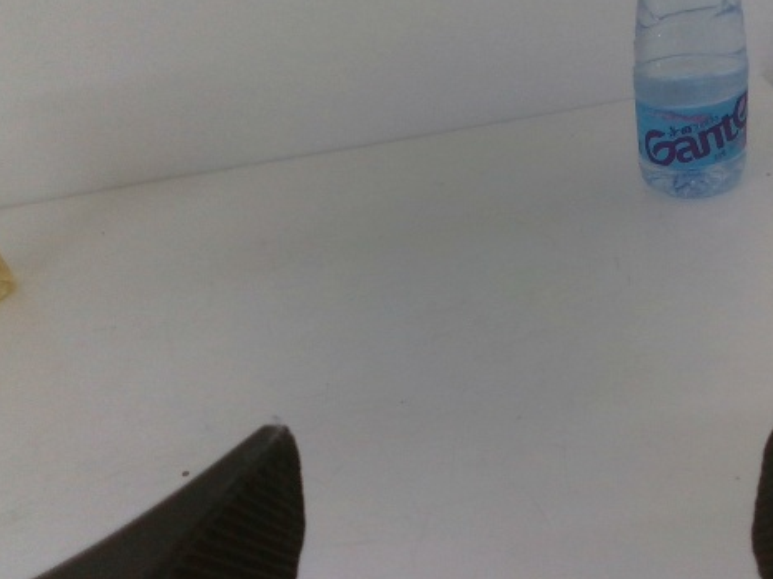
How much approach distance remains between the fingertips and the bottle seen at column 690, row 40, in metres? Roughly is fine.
0.33
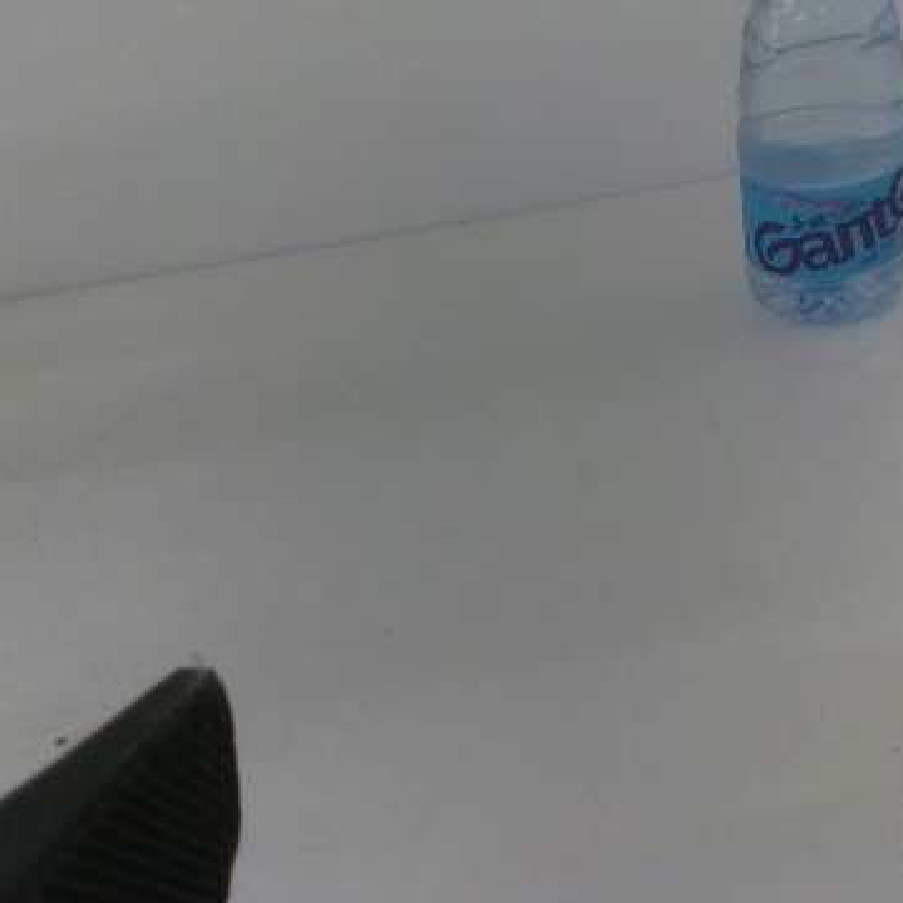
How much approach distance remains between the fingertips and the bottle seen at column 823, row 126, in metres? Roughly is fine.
0.33
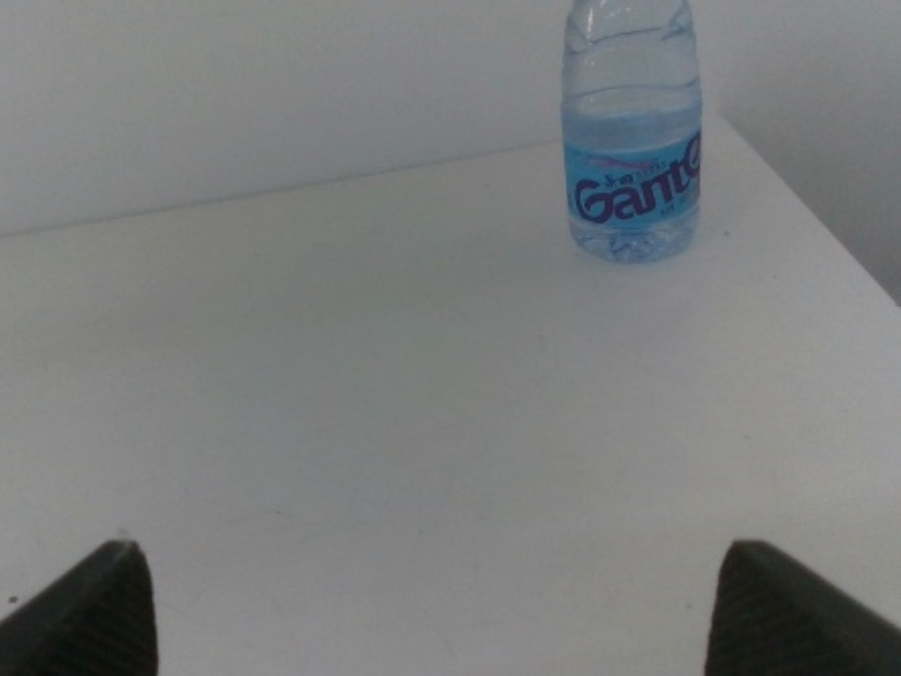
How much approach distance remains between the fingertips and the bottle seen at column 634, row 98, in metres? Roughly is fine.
0.34
